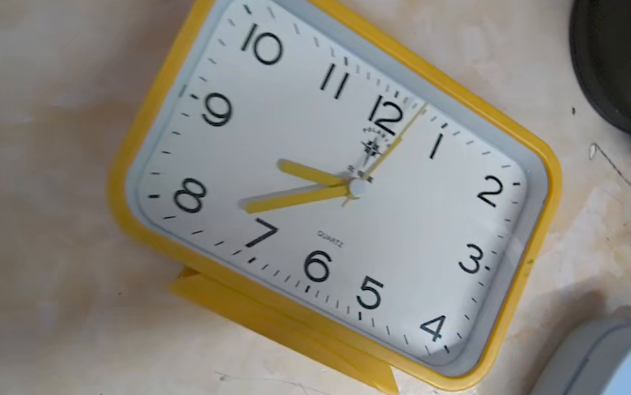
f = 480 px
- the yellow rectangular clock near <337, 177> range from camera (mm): 175
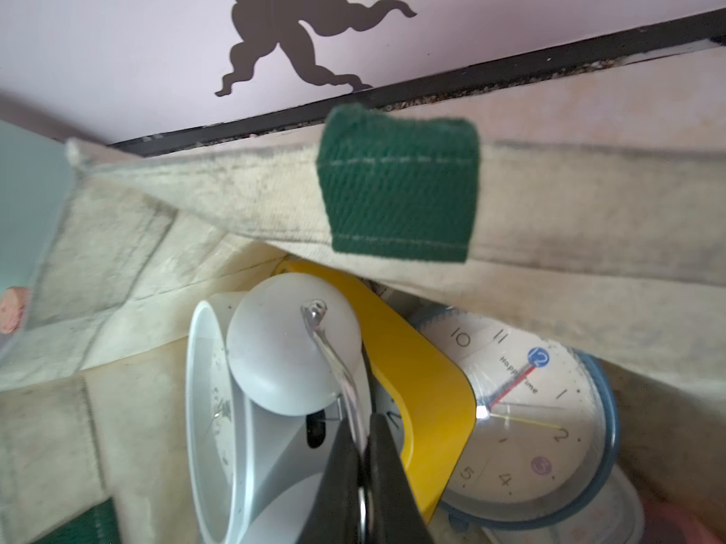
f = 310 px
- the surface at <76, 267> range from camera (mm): 94
